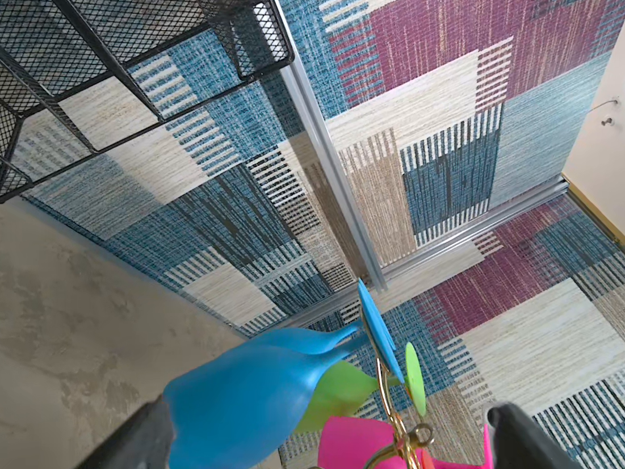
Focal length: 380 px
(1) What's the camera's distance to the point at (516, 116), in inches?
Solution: 28.6 inches
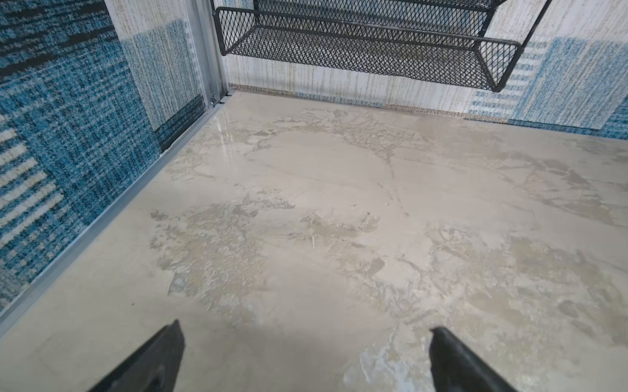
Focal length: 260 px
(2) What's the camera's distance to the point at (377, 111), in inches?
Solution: 15.9 inches
